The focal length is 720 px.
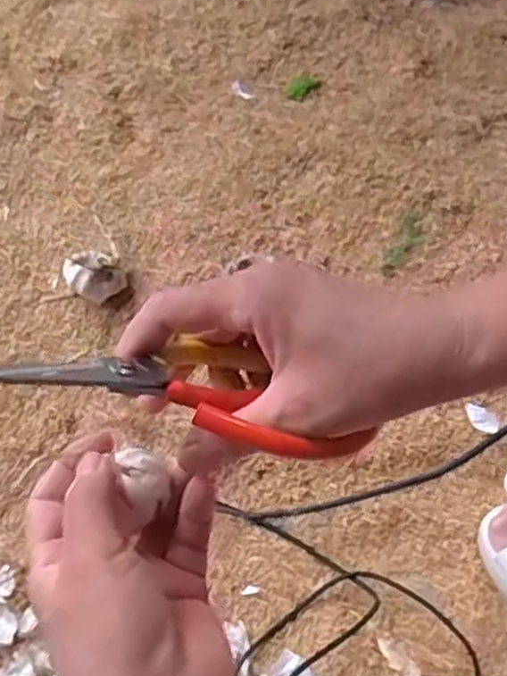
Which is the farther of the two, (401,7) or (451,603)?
(401,7)

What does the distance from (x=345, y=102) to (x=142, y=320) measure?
27.48 inches

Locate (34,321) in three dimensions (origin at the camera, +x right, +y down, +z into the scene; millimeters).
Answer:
(-249, -18, 820)

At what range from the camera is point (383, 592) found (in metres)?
0.673

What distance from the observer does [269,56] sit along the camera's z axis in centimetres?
95.0

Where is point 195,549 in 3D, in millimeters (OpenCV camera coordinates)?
(-27, 97, 323)

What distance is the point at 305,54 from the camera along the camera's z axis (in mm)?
948

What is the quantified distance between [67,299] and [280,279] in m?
0.577

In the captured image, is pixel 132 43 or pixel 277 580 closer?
pixel 277 580

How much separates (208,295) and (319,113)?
0.680 meters

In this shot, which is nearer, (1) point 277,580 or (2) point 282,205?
(1) point 277,580

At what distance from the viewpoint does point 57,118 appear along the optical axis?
925mm

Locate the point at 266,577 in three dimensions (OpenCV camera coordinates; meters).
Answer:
(0.012, 0.230, 0.677)

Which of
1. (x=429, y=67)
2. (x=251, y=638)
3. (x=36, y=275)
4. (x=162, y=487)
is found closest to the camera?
(x=162, y=487)

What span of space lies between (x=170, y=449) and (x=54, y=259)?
27.7cm

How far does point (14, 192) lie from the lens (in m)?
0.896

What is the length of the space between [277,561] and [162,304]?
459 mm

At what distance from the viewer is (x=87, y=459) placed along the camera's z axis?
0.313m

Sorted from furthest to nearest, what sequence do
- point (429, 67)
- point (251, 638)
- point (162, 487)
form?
1. point (429, 67)
2. point (251, 638)
3. point (162, 487)

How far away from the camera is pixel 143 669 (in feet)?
0.819

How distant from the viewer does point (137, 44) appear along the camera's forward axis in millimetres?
965

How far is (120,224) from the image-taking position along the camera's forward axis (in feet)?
2.809

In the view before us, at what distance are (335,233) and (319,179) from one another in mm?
84
